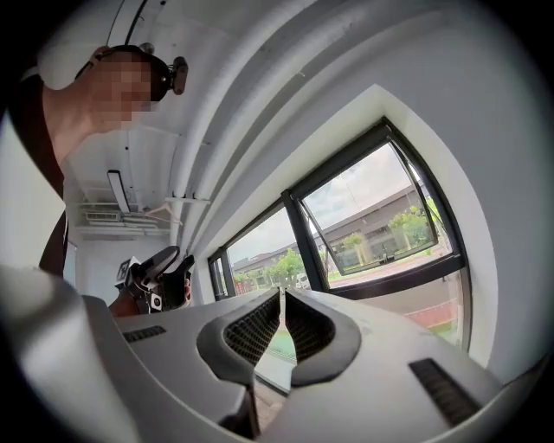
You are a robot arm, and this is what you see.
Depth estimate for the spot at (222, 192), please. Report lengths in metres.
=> Roughly 1.191 metres.
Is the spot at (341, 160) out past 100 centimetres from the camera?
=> no
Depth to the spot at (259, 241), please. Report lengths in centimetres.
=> 150.9 centimetres, roughly.
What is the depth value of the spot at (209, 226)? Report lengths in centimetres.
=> 169.2 centimetres from the camera.
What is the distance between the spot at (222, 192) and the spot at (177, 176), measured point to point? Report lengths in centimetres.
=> roughly 43.6 centimetres
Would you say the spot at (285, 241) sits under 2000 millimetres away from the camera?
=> yes
